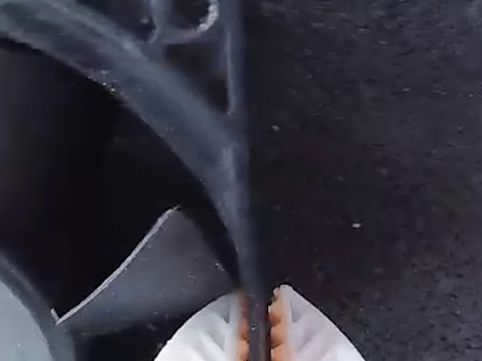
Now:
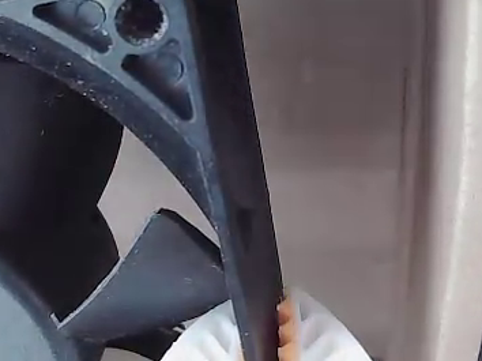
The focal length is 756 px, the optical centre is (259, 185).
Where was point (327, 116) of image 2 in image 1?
out of view
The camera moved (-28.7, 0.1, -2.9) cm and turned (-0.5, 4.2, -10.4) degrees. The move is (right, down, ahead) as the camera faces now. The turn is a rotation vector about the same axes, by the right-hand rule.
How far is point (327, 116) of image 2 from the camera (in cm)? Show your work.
In image 1: out of view, so can't triangulate
Estimated depth ≈ 17.5 cm
